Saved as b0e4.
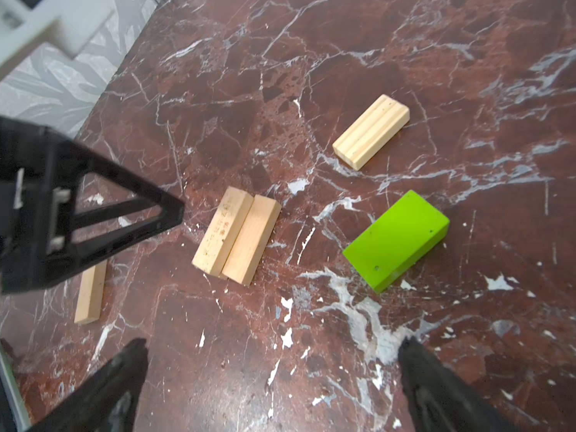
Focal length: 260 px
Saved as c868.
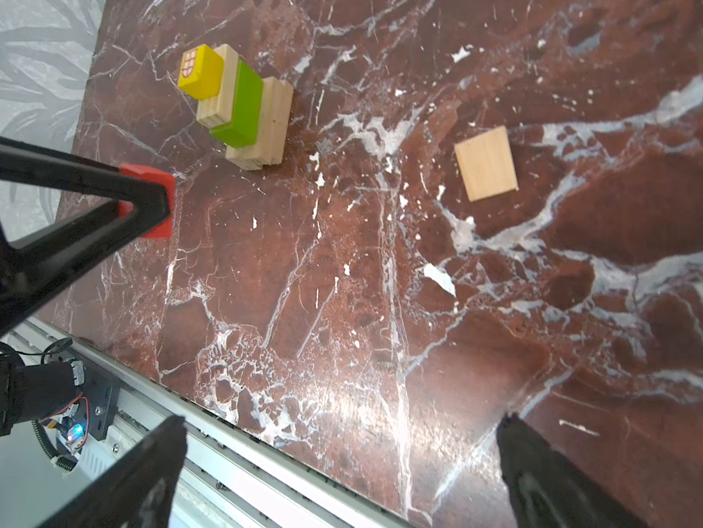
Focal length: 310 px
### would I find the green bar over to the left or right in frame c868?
Left.

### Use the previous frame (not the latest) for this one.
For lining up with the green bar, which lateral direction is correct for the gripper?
Right.

